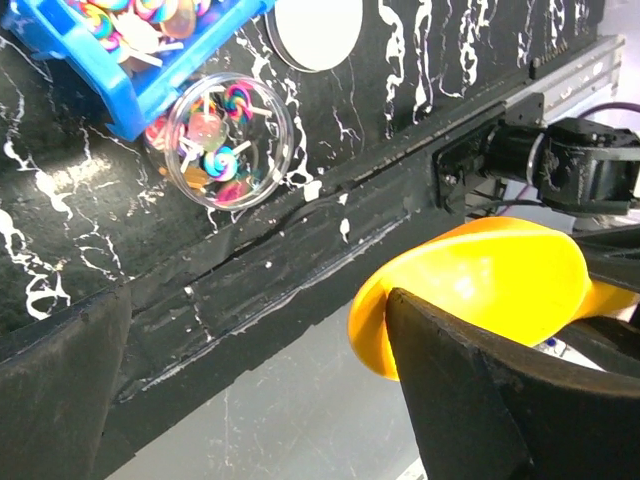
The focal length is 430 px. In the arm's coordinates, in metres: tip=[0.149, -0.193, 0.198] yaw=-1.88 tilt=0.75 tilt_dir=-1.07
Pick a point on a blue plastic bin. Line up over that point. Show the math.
Blue plastic bin: pixel (57, 29)
Going straight down, the gripper lands at: (114, 189)
Error right in the image ≈ -0.040 m
Error up in the image ≈ 0.087 m
Image right, in the arm's axes = (cos(yaw), sin(yaw)) = (cos(-1.88), sin(-1.88)) = (-0.304, -0.953)
Image up, in the arm's axes = (-sin(yaw), cos(yaw)) = (0.953, -0.304)
Move = error right × image right + error up × image up = -0.040 × (-0.304, -0.953) + 0.087 × (0.953, -0.304) = (0.095, 0.012) m
Goal = tip + move = (0.149, -0.193) + (0.095, 0.012) = (0.244, -0.181) m
Distance to move = √(0.095² + 0.012²) = 0.096 m
Already lined up (within 0.02 m)? 0.096 ≥ 0.02, so no
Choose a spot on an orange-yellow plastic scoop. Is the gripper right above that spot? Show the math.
Orange-yellow plastic scoop: pixel (499, 272)
Going straight down, the gripper lands at: (114, 189)
Error right in the image ≈ 0.087 m
Error up in the image ≈ 0.000 m
Image right, in the arm's axes = (cos(yaw), sin(yaw)) = (cos(-1.88), sin(-1.88)) = (-0.304, -0.953)
Image up, in the arm's axes = (-sin(yaw), cos(yaw)) = (0.953, -0.304)
Move = error right × image right + error up × image up = 0.087 × (-0.304, -0.953) + 0.000 × (0.953, -0.304) = (-0.026, -0.083) m
Goal = tip + move = (0.149, -0.193) + (-0.026, -0.083) = (0.123, -0.276) m
Distance to move = √((-0.026)² + (-0.083)²) = 0.087 m
Lined up (within 0.02 m)? 0.087 ≥ 0.02, so no
